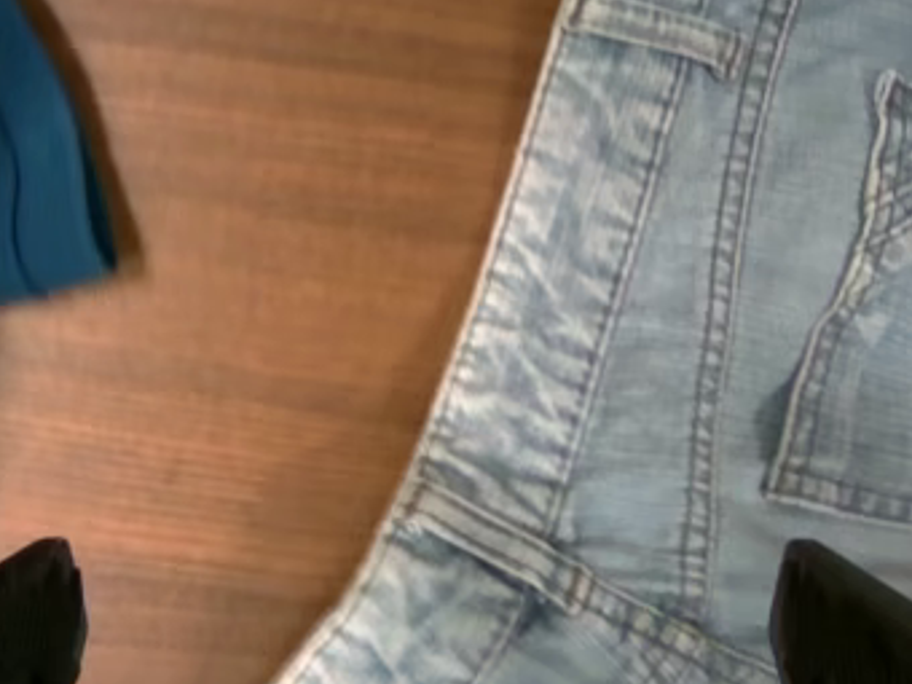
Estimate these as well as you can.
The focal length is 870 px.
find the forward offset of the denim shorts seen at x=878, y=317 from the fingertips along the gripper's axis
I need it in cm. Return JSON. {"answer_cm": 16.6}
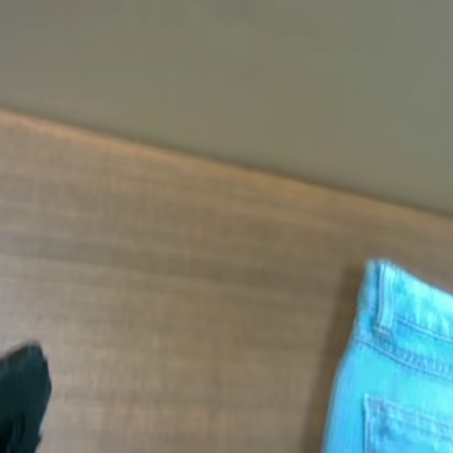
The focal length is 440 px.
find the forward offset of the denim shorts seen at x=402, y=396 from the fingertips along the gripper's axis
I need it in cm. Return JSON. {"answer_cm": 11.6}
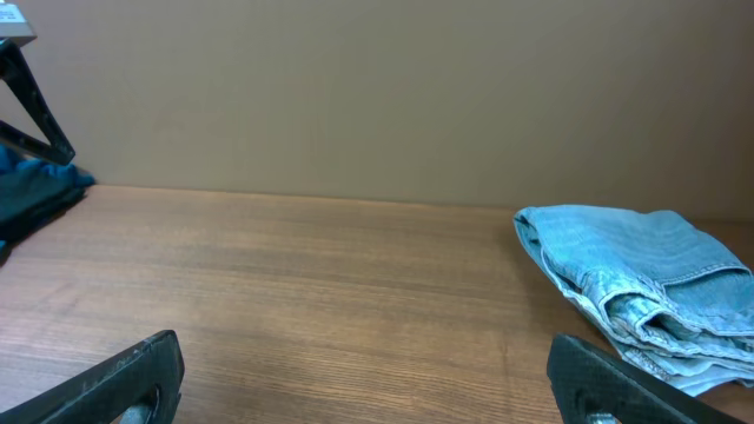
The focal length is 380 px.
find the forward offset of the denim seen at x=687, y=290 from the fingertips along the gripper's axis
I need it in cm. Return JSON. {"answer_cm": 22.5}
